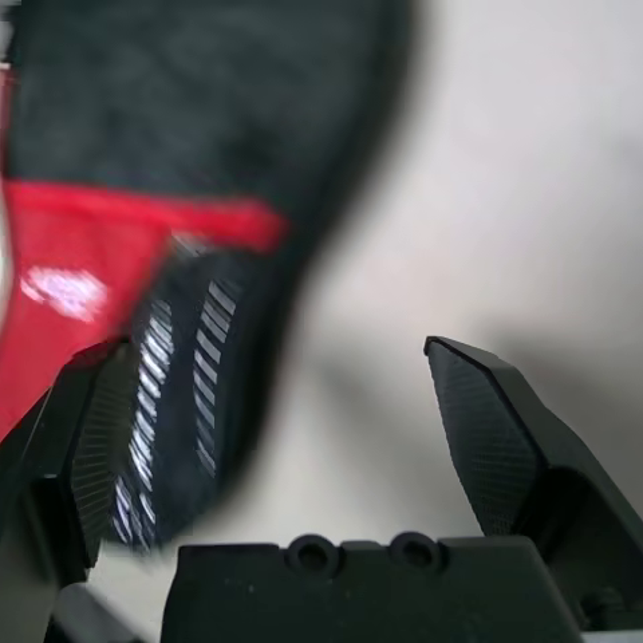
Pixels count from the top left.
The real width of the white logo is roughly 0.015 m.
